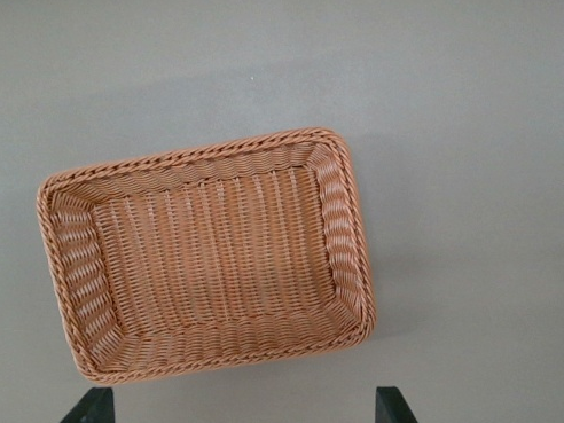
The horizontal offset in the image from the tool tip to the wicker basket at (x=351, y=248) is 9.4 cm right.
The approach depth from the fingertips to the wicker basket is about 32.5 cm.
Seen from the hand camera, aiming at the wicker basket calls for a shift up.
